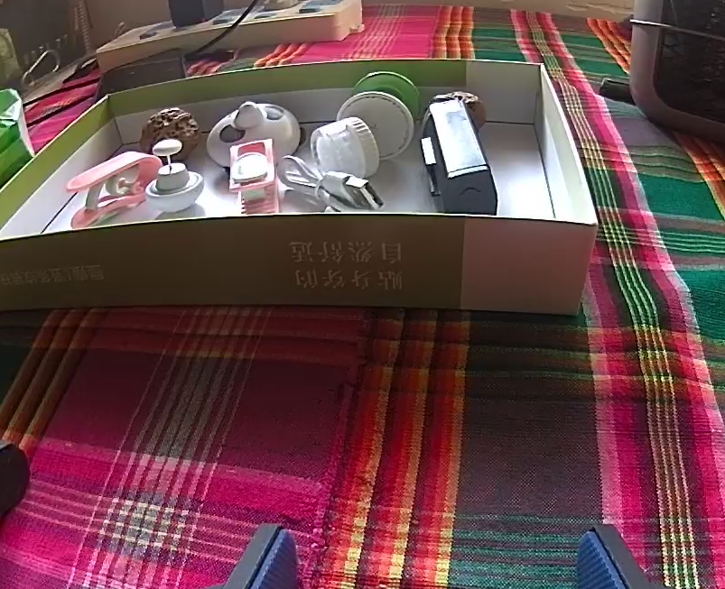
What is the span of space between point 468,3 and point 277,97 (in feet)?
1.221

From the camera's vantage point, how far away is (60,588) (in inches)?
4.51

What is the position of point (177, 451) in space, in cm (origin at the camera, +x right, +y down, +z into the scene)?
(-5.2, 4.1, 14.4)

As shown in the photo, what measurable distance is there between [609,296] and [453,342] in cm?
5.7

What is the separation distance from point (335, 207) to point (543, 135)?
106 mm

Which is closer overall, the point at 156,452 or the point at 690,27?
the point at 156,452

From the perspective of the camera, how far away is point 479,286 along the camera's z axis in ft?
0.535

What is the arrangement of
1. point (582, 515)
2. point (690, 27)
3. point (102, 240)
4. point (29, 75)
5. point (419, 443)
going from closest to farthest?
point (582, 515) → point (419, 443) → point (102, 240) → point (690, 27) → point (29, 75)

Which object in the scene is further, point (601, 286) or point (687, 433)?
point (601, 286)

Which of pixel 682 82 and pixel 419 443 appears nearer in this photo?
pixel 419 443

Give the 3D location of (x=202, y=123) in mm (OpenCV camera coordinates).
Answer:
(-91, -98, 295)

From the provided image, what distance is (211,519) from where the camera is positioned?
127mm

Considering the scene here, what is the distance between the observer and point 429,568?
4.40 inches

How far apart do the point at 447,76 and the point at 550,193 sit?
0.088 metres

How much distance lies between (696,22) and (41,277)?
31.8 cm

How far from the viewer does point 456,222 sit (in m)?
0.150

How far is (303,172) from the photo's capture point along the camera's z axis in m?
0.231

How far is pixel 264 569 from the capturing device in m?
0.090

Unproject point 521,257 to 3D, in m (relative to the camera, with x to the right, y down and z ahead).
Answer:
(0.045, -0.011, 0.154)

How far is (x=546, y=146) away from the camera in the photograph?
0.234 m

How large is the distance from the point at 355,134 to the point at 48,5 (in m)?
0.554

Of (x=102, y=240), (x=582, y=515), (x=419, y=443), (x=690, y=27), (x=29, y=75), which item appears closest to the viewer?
(x=582, y=515)

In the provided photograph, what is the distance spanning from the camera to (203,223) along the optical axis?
0.532 feet
